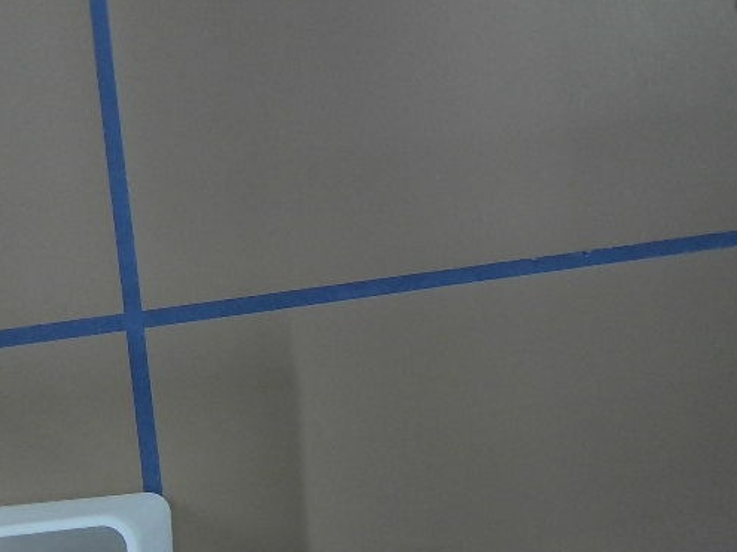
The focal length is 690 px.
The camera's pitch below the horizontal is 82°.
